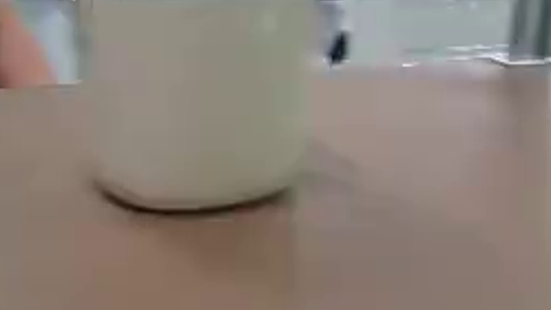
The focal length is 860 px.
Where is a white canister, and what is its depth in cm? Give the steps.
Location: (200, 29)
Opposite edges: (82, 76), (308, 76)
Apparent size = 308 − 82 = 226 px
True size ≈ 12.6 cm
Distance = focal length × true size ÷ apparent size = 860 × 12.6 ÷ 226 = 47.9 cm
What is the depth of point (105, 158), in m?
0.484
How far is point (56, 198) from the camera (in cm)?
49.7
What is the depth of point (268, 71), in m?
0.469
